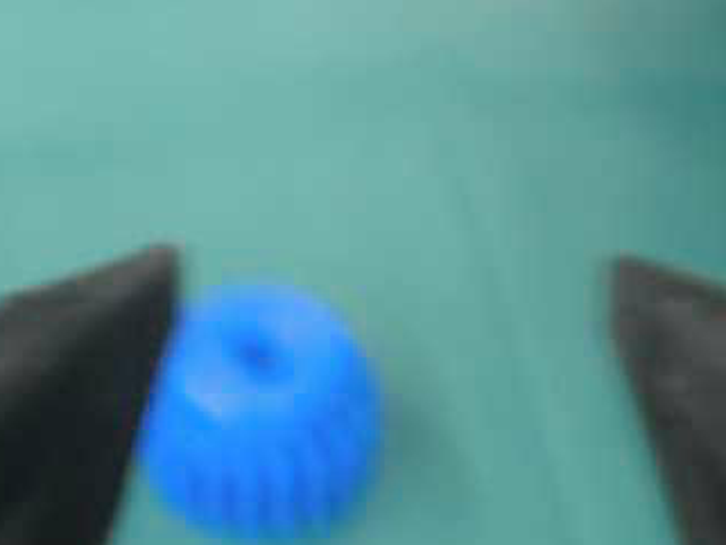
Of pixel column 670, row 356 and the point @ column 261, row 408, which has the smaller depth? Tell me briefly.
Pixel column 670, row 356, it seems.

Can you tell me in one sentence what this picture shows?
A blurry close-up shows a rounded, ridged blue object with a small dimple on top, sitting on a green surface between two dark gripper fingers.

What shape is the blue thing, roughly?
Rounded, like a dome or knob

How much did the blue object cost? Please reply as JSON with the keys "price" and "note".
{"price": null, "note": "The price can't be told from the photo."}

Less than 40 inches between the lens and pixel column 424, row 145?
yes

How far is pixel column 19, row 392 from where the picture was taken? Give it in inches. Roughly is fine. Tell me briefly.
Around 5 inches.

